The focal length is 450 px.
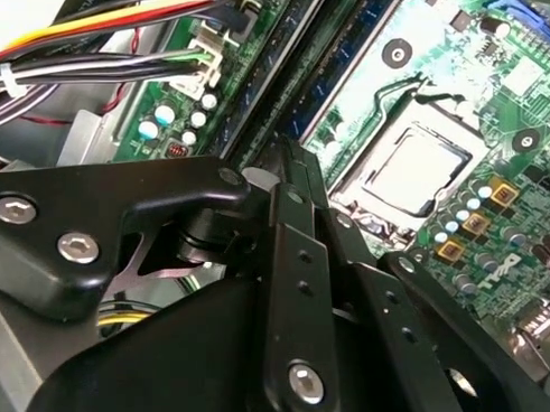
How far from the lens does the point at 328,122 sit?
7.35 inches

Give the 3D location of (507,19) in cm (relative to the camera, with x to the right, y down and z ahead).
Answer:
(8.9, -7.1, 17.0)

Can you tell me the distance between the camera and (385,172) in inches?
7.80

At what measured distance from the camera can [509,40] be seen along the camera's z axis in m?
0.18

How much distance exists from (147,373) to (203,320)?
0.02 meters

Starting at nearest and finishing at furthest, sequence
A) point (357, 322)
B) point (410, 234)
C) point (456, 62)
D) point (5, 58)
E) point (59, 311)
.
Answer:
point (59, 311) < point (357, 322) < point (5, 58) < point (456, 62) < point (410, 234)

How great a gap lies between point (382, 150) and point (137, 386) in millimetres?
155

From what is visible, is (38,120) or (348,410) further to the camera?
(38,120)

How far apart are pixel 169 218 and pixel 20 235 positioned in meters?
0.04

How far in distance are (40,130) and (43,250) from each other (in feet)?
0.49

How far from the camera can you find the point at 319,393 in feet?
0.22

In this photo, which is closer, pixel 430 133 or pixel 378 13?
pixel 378 13

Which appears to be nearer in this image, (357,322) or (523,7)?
(357,322)

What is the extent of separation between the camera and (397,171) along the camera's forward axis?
198 mm

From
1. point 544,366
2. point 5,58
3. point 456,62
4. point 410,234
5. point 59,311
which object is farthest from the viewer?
point 544,366

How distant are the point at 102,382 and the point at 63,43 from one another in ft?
0.32

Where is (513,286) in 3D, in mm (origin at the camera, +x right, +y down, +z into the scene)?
(130, 44, 247)

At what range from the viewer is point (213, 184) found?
11.0cm

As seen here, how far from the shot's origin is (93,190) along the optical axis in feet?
0.29

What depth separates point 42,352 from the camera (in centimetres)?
6.7

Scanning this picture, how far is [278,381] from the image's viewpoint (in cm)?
6.4

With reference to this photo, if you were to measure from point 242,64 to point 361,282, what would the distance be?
0.10m

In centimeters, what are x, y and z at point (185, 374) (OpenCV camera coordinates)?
(-1.4, 2.5, 6.7)
